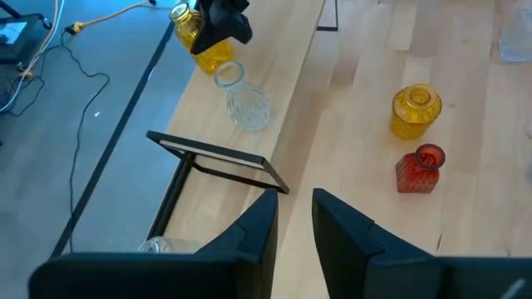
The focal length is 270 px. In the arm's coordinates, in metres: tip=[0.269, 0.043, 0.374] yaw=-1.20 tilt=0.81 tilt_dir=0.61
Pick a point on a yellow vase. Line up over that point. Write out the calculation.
Yellow vase: pixel (416, 107)
Spot straight below the gripper: (330, 257)
Error right in the picture: about 0.155 m
Error up in the picture: about 0.207 m
Picture right, in the arm's axes = (cos(yaw), sin(yaw)) = (cos(-1.20), sin(-1.20)) = (0.362, -0.932)
Picture up, in the arm's axes = (-sin(yaw), cos(yaw)) = (0.932, 0.362)
Move = error right * picture right + error up * picture up = 0.155 * (0.362, -0.932) + 0.207 * (0.932, 0.362) = (0.249, -0.070) m
New position = tip + move = (0.269, 0.043) + (0.249, -0.070) = (0.518, -0.027) m
Distance to move = sqrt(0.249^2 + (-0.070)^2) = 0.259 m
Lined up to begin with (within 0.02 m)? 0.259 >= 0.02, so no
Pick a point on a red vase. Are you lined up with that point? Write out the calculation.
Red vase: pixel (418, 166)
Spot straight below the gripper: (330, 257)
Error right in the picture: about 0.137 m
Error up in the picture: about 0.113 m
Picture right, in the arm's axes = (cos(yaw), sin(yaw)) = (cos(-1.20), sin(-1.20)) = (0.362, -0.932)
Picture up, in the arm's axes = (-sin(yaw), cos(yaw)) = (0.932, 0.362)
Move = error right * picture right + error up * picture up = 0.137 * (0.362, -0.932) + 0.113 * (0.932, 0.362) = (0.155, -0.087) m
New position = tip + move = (0.269, 0.043) + (0.155, -0.087) = (0.424, -0.044) m
Distance to move = sqrt(0.155^2 + (-0.087)^2) = 0.178 m
Lined up (within 0.02 m)? 0.178 >= 0.02, so no
